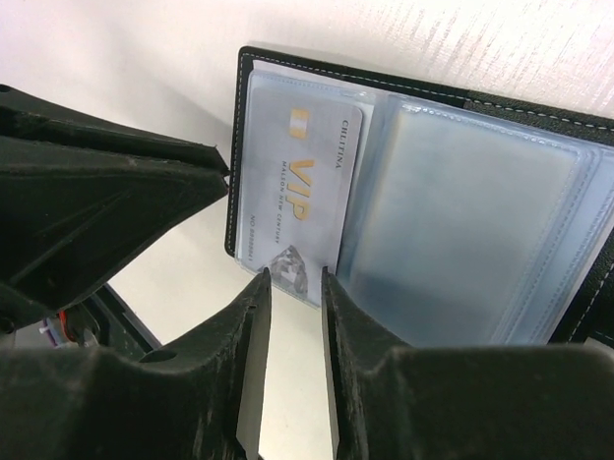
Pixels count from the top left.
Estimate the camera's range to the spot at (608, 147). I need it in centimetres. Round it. Approximately 10 centimetres.
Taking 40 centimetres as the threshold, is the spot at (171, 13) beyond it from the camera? no
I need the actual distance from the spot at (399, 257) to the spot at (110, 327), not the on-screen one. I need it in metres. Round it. Estimated: 0.32 metres.
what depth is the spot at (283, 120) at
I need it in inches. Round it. Roughly 6 inches.
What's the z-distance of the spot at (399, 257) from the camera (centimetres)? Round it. Roughly 14 centimetres.
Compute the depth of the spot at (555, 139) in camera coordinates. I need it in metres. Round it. The camera is 0.11 metres from the spot at (555, 139).
